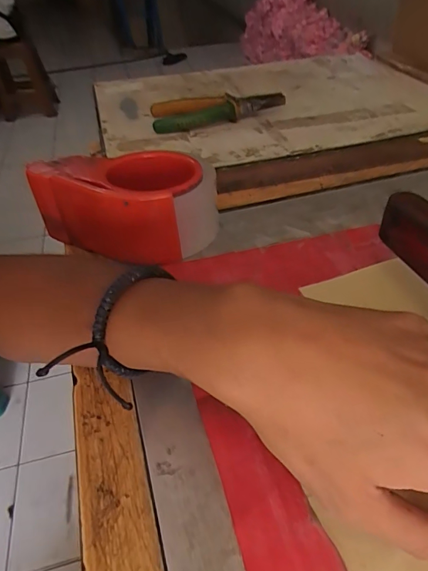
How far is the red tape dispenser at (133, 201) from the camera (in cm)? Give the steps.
Edges: (39, 213), (216, 202)
Actual size across the line of sight ≈ 14.7 cm
Size in the image = √((216 − 39)² + (213 − 202)²) = 177 px
Focal length ≈ 400 px
Distance from the camera = focal length × actual size ÷ size in the image = 400 × 14.7 ÷ 177 = 33.2 cm
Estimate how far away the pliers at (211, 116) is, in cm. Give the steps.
Edges: (152, 124), (285, 97)
Actual size across the line of sight ≈ 18.0 cm
Size in the image = √((285 − 152)² + (124 − 97)²) = 136 px
Distance from the camera = focal length × actual size ÷ size in the image = 400 × 18.0 ÷ 136 = 52.9 cm
